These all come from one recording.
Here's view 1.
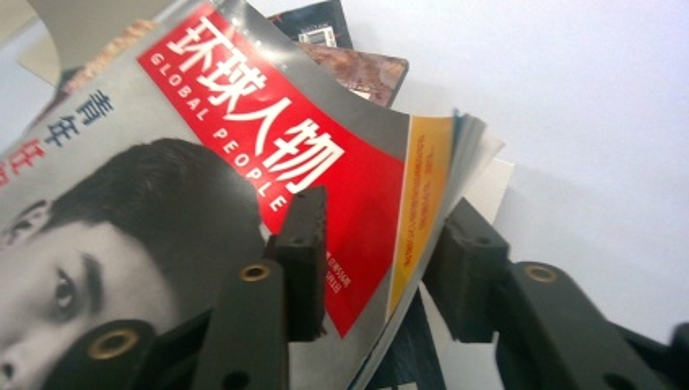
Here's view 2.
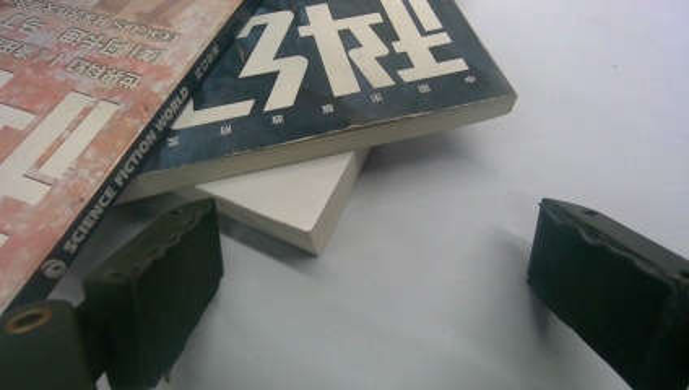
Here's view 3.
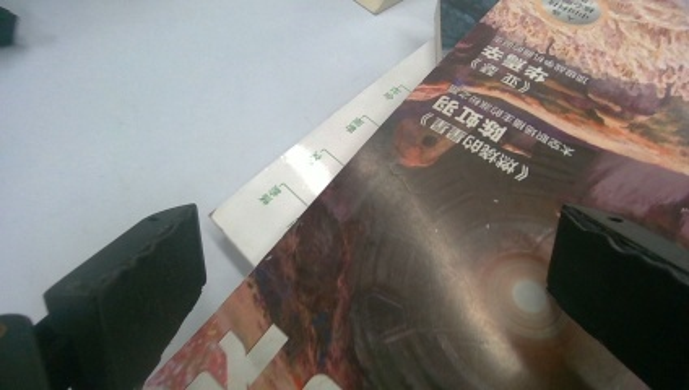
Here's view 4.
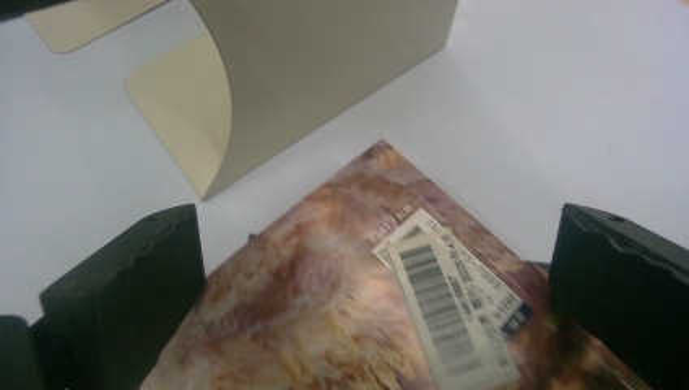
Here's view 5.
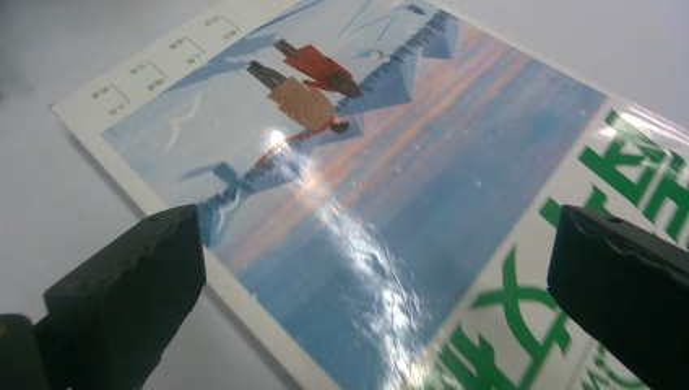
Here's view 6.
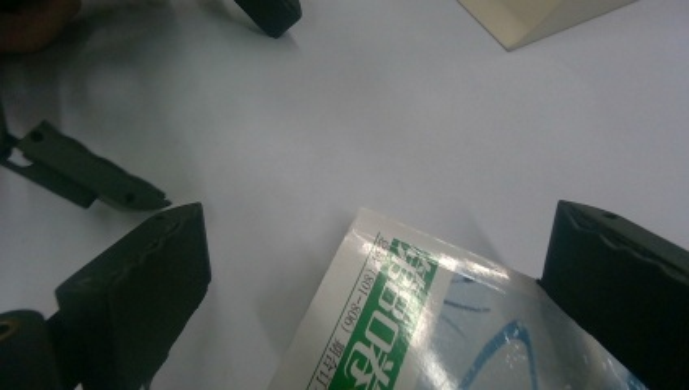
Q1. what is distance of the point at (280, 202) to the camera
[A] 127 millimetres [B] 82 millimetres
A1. A

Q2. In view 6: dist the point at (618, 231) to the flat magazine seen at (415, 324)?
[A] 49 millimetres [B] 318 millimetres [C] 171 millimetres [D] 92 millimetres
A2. A

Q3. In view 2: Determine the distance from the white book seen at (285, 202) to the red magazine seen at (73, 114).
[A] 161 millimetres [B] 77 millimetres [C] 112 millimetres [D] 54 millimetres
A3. D

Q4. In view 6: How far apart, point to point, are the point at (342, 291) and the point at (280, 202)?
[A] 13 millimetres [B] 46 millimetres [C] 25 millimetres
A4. B

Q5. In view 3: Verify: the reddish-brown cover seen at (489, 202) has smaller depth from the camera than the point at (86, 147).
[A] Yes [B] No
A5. A

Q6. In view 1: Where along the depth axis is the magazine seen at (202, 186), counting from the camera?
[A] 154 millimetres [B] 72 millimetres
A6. A

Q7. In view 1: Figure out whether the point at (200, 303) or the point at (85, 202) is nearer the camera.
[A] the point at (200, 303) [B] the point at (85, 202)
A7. A

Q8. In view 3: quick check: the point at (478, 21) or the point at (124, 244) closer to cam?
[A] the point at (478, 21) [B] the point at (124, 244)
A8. B

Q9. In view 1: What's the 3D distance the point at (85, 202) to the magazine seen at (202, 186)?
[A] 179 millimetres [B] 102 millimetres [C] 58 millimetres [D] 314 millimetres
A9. C

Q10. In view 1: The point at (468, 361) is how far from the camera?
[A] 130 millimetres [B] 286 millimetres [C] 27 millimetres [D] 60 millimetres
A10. A

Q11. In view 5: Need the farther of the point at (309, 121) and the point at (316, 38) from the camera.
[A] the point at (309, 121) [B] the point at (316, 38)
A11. B

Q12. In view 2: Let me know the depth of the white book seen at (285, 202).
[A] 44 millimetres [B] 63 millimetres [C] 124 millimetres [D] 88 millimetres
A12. D

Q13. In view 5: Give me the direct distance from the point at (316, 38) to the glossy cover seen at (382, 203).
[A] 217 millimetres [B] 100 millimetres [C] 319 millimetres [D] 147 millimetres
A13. B

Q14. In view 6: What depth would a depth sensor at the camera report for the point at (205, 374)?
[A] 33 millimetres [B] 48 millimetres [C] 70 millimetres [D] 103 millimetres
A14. D

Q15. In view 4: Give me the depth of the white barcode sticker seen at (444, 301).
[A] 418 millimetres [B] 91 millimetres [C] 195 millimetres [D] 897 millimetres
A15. B

